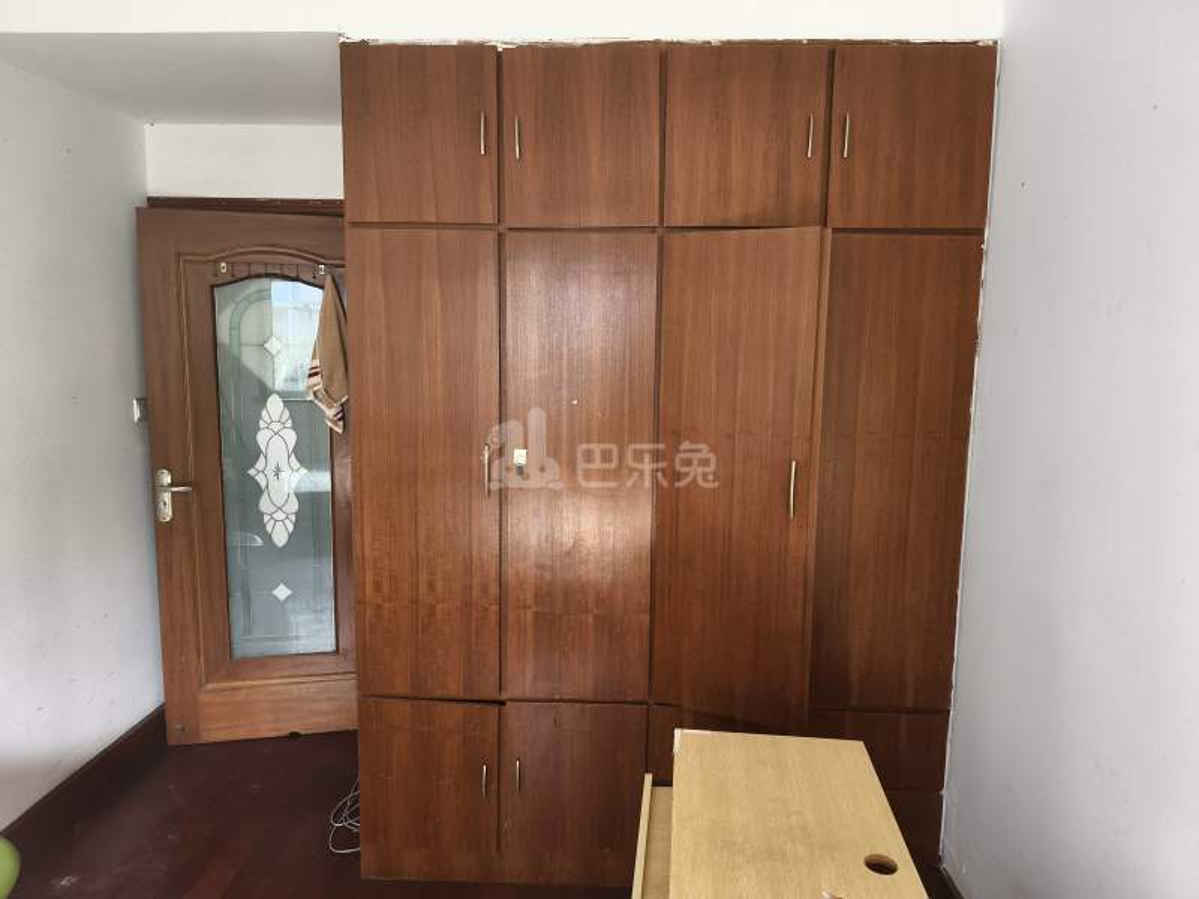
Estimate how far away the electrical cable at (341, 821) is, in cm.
260.7
